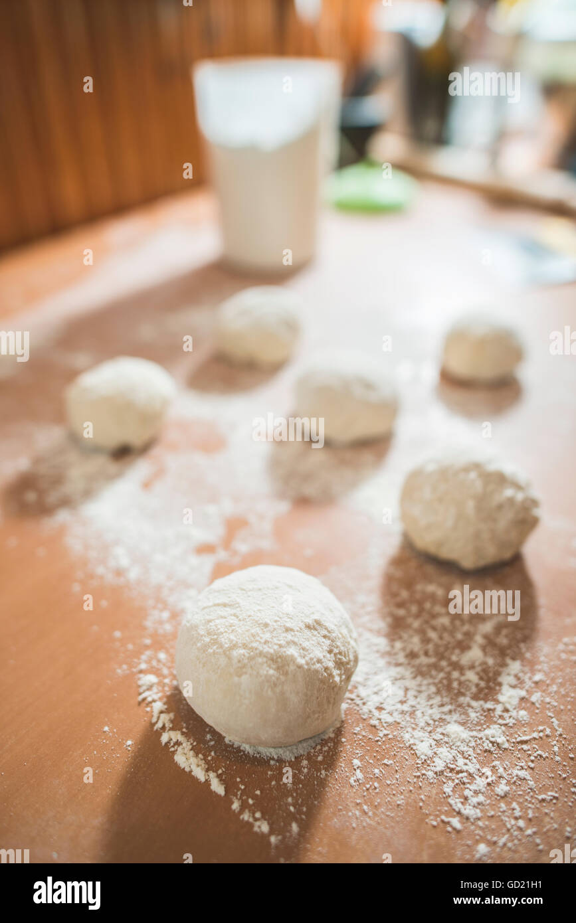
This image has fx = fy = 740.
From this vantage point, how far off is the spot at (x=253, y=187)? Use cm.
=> Approximately 54.4 centimetres.
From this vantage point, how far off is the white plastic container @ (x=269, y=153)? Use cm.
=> Approximately 52.2 centimetres.
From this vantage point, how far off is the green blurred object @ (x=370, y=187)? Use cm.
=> Approximately 70.5 centimetres.
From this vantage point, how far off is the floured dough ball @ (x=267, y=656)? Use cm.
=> Approximately 26.1 centimetres.
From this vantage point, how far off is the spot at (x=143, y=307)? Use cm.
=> Approximately 53.5 centimetres.
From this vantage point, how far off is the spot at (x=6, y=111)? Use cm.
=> Approximately 57.1 centimetres.
